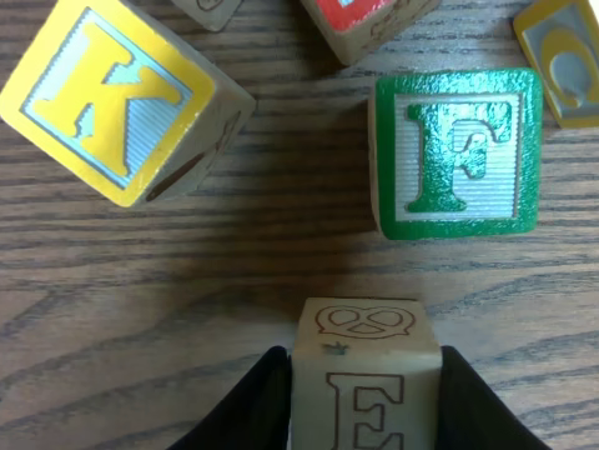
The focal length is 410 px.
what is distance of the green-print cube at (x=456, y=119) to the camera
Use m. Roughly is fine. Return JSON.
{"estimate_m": 0.07}
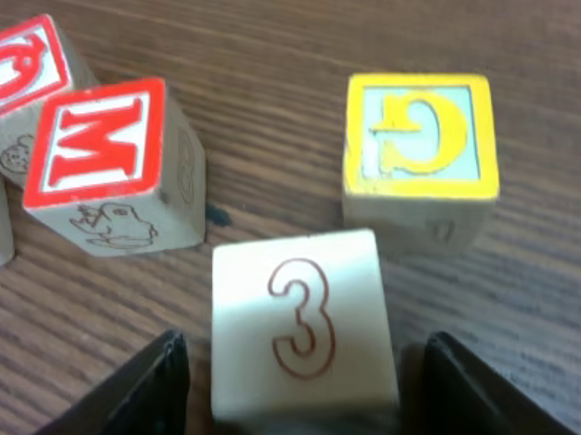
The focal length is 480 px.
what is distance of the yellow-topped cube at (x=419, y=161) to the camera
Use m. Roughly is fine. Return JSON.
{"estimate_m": 0.09}
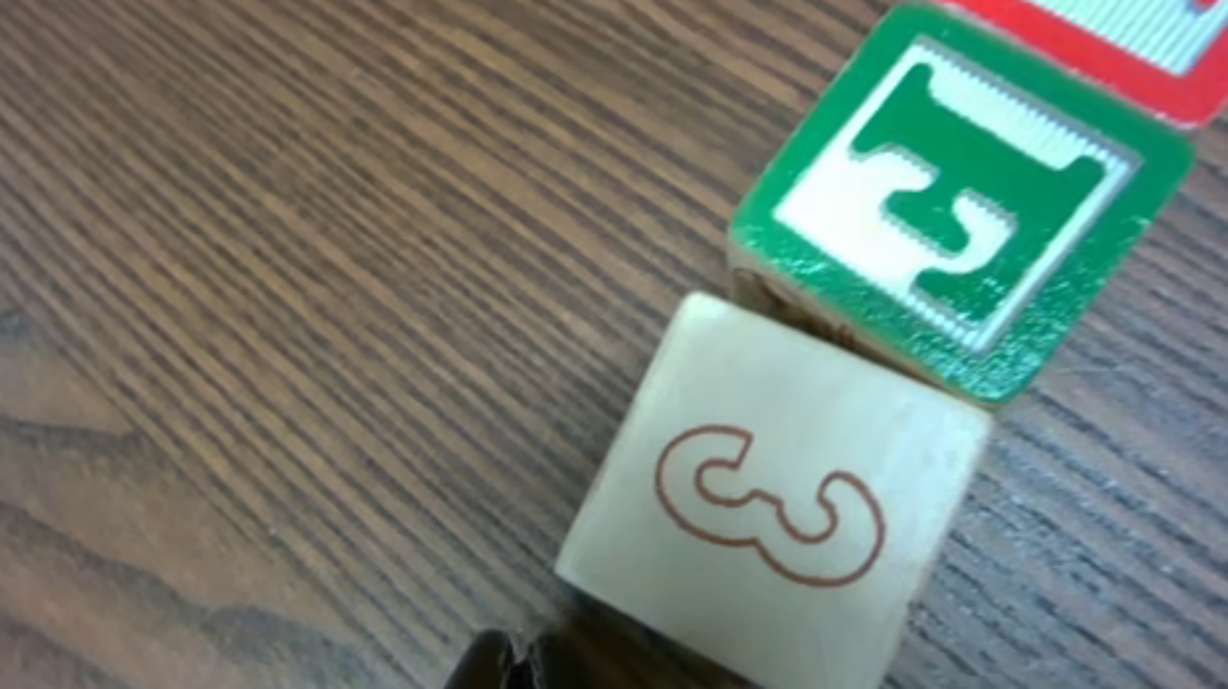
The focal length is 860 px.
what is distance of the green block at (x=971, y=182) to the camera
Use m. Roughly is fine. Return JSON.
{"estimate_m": 0.08}
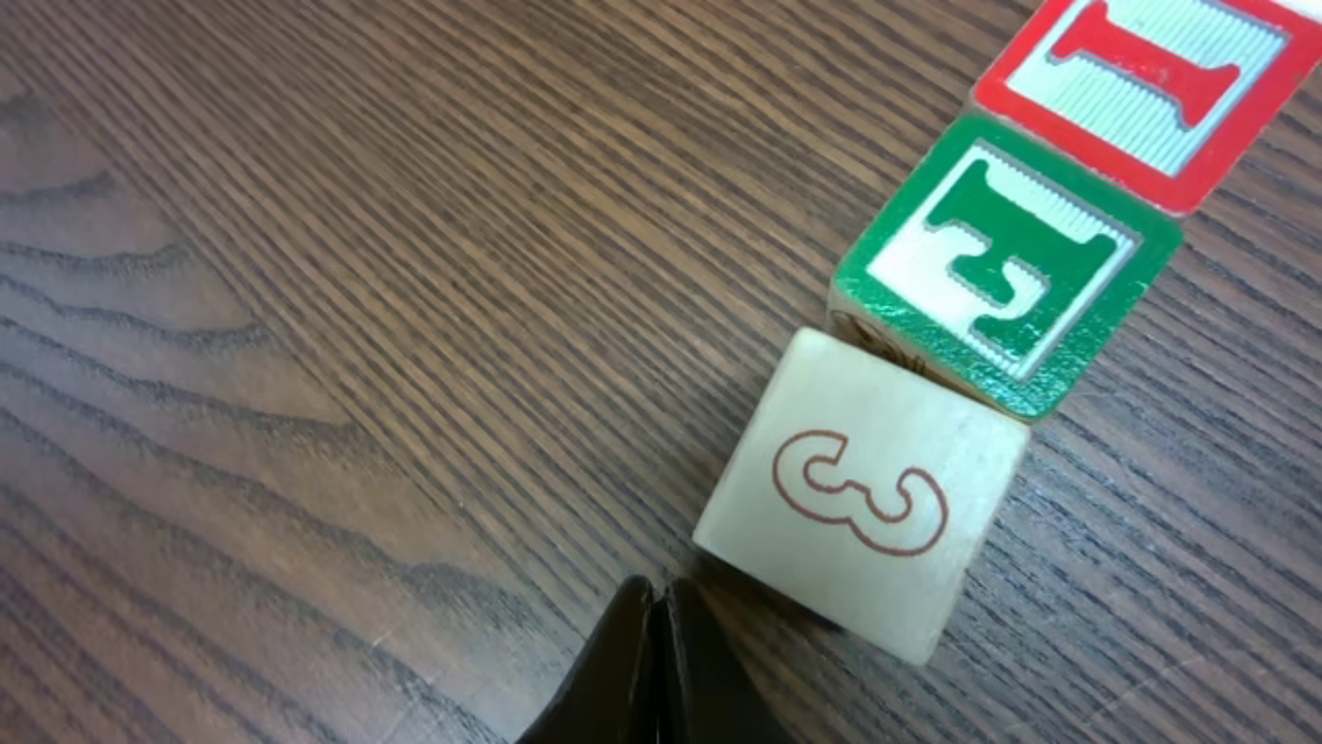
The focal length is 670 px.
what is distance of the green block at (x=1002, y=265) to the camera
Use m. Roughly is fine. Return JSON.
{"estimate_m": 0.08}
